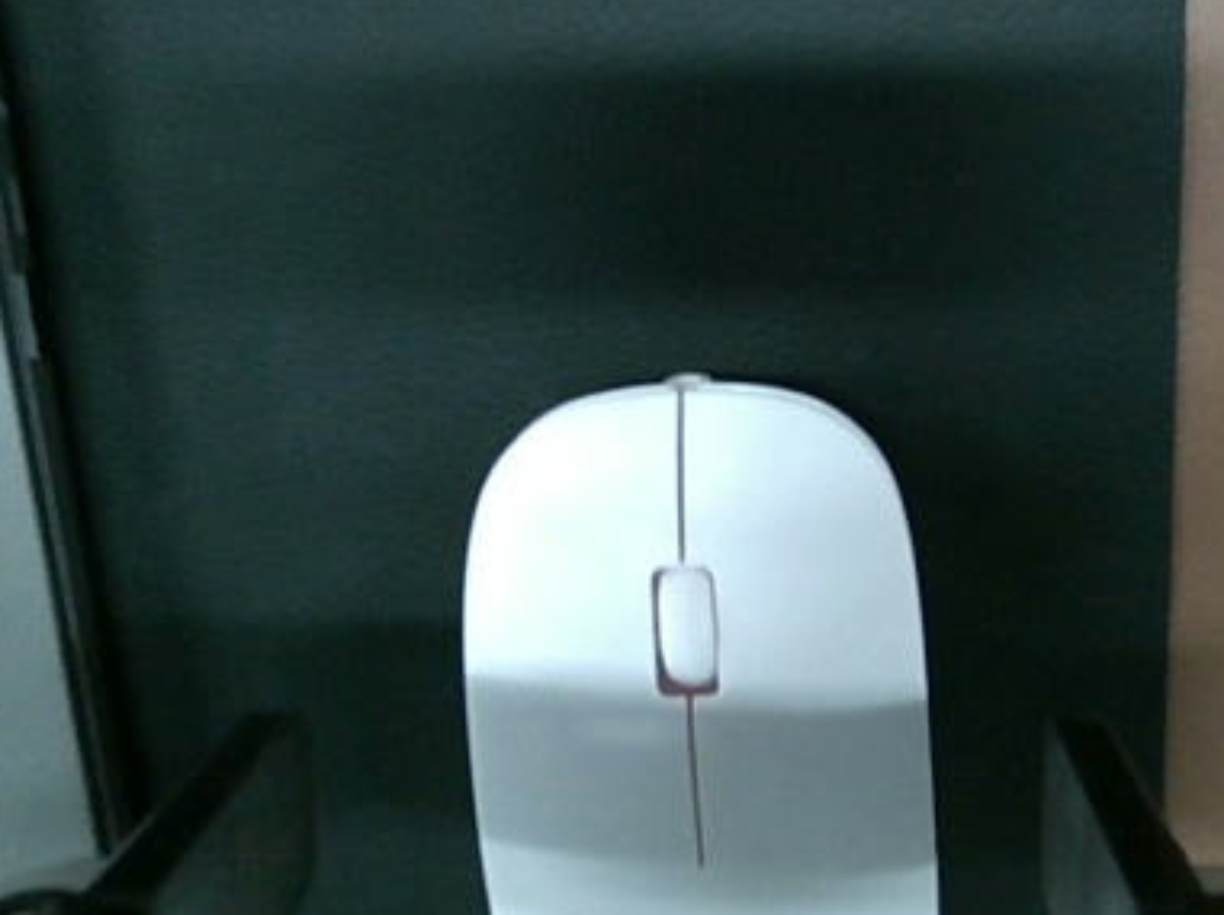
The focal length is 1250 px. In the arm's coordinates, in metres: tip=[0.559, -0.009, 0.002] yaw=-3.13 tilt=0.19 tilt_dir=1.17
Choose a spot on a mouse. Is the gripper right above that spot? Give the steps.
Mouse: pixel (695, 730)
Going straight down, the gripper lands at: (680, 747)
Error right in the image ≈ 0.003 m
Error up in the image ≈ 0.005 m
Image right, in the arm's axes = (cos(yaw), sin(yaw)) = (cos(-3.13), sin(-3.13)) = (-1.000, -0.012)
Image up, in the arm's axes = (-sin(yaw), cos(yaw)) = (0.012, -1.000)
Move = error right × image right + error up × image up = 0.003 × (-1.000, -0.012) + 0.005 × (0.012, -1.000) = (-0.003, -0.005) m
Goal = tip + move = (0.559, -0.009) + (-0.003, -0.005) = (0.556, -0.014) m
Distance to move = √((-0.003)² + (-0.005)²) = 0.006 m
Lined up (within 0.02 m)? 0.006 < 0.02, so yes
